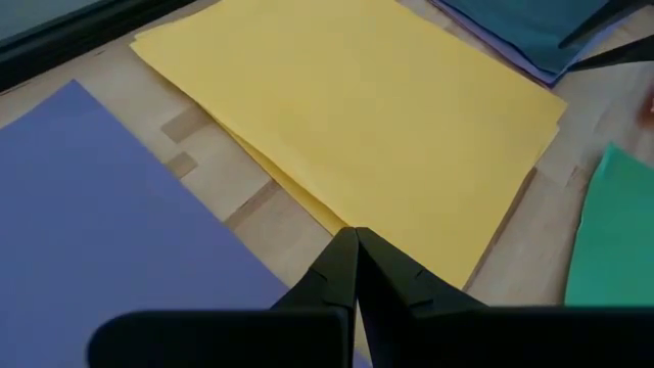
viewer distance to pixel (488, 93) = 32cm
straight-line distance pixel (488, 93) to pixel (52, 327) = 38cm
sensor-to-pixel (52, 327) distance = 18cm
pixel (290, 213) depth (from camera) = 23cm
